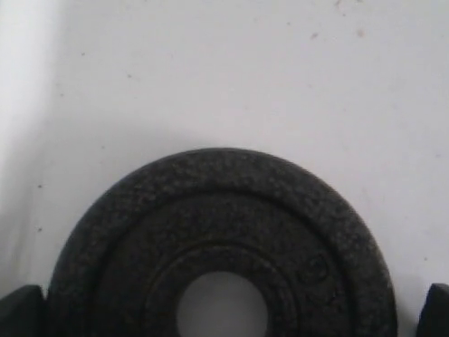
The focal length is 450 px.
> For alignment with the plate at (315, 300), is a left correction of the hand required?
no
